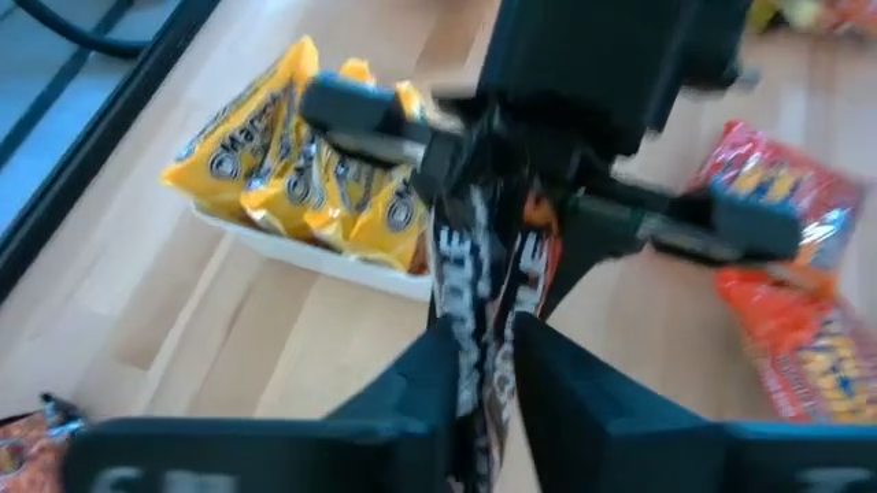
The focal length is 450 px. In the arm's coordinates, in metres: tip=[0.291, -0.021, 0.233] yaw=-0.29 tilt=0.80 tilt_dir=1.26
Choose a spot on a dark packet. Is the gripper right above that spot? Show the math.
Dark packet: pixel (483, 296)
Going straight down, the gripper lands at: (450, 418)
Gap right in the image ≈ -0.001 m
Gap up in the image ≈ 0.006 m
Image right, in the arm's axes = (cos(yaw), sin(yaw)) = (cos(-0.29), sin(-0.29)) = (0.958, -0.286)
Image up, in the arm's axes = (-sin(yaw), cos(yaw)) = (0.286, 0.958)
Move = gap right · image right + gap up · image up = -0.001 · (0.958, -0.286) + 0.006 · (0.286, 0.958) = (0.001, 0.006) m
Goal = tip + move = (0.291, -0.021) + (0.001, 0.006) = (0.292, -0.015) m
Distance to move = √(0.001² + 0.006²) = 0.006 m
Lined up (within 0.02 m)? 0.006 < 0.02, so yes
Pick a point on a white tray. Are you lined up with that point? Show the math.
White tray: pixel (322, 258)
Going straight down, the gripper lands at: (450, 418)
Gap right in the image ≈ -0.091 m
Gap up in the image ≈ 0.101 m
Image right, in the arm's axes = (cos(yaw), sin(yaw)) = (cos(-0.29), sin(-0.29)) = (0.958, -0.286)
Image up, in the arm's axes = (-sin(yaw), cos(yaw)) = (0.286, 0.958)
Move = gap right · image right + gap up · image up = -0.091 · (0.958, -0.286) + 0.101 · (0.286, 0.958) = (-0.058, 0.123) m
Goal = tip + move = (0.291, -0.021) + (-0.058, 0.123) = (0.233, 0.102) m
Distance to move = √((-0.058)² + 0.123²) = 0.136 m
Lined up (within 0.02 m)? 0.136 ≥ 0.02, so no
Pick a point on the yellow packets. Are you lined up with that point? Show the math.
Yellow packets: pixel (296, 178)
Going straight down, the gripper lands at: (450, 418)
Gap right in the image ≈ -0.103 m
Gap up in the image ≈ 0.138 m
Image right, in the arm's axes = (cos(yaw), sin(yaw)) = (cos(-0.29), sin(-0.29)) = (0.958, -0.286)
Image up, in the arm's axes = (-sin(yaw), cos(yaw)) = (0.286, 0.958)
Move = gap right · image right + gap up · image up = -0.103 · (0.958, -0.286) + 0.138 · (0.286, 0.958) = (-0.059, 0.162) m
Goal = tip + move = (0.291, -0.021) + (-0.059, 0.162) = (0.232, 0.141) m
Distance to move = √((-0.059)² + 0.162²) = 0.172 m
Lined up (within 0.02 m)? 0.172 ≥ 0.02, so no
